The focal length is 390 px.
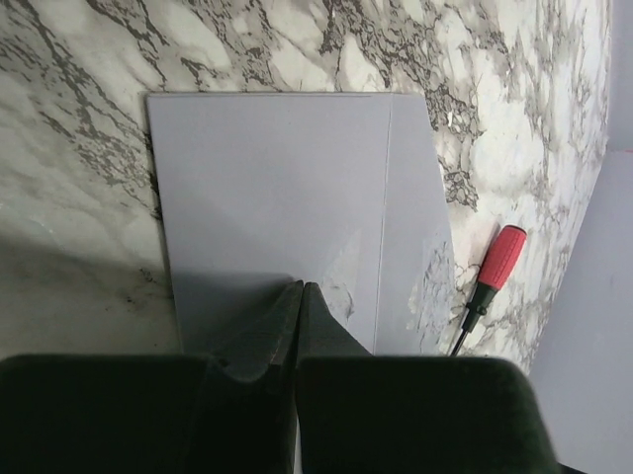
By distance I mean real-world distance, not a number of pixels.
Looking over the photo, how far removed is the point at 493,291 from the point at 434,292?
8.9 centimetres

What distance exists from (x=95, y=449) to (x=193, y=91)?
0.311 feet

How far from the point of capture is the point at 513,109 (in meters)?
0.29

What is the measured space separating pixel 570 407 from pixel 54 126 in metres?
0.85

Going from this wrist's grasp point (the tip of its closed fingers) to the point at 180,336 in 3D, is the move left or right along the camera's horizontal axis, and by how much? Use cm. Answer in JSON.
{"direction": "left", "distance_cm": 3.7}

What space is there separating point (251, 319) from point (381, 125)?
3.93 inches

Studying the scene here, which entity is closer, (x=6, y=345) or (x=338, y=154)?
(x=6, y=345)

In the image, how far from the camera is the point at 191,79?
4.01 inches

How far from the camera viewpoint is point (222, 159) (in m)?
0.12

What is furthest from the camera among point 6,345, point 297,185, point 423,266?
point 423,266

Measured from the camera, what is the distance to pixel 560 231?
583 millimetres

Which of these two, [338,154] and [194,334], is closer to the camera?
[194,334]

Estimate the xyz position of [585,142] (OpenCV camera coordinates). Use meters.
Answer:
(0.383, -0.143, 0.554)

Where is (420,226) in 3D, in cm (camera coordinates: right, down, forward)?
(5.8, -0.9, 22.2)

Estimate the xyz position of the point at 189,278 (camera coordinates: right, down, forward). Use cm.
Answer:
(-3.9, 1.1, 11.7)

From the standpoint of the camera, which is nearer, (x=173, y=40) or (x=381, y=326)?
(x=173, y=40)

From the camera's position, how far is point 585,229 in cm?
75.2

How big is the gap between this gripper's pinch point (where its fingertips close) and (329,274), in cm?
2.3

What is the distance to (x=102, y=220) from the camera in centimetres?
9.5

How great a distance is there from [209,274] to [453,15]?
0.17 m

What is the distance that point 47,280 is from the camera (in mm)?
89

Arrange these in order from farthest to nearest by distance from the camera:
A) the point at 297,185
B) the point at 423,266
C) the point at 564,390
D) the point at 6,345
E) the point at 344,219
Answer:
the point at 564,390 > the point at 423,266 > the point at 344,219 > the point at 297,185 > the point at 6,345

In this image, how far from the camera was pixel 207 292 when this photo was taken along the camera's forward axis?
12.3 centimetres

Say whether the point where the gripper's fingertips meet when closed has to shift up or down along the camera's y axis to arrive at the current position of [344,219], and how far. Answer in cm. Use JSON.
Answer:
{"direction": "up", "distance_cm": 2.8}

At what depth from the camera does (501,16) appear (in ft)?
0.77

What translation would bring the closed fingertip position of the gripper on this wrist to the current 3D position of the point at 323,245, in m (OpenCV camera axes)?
(0.008, -0.017, 0.012)
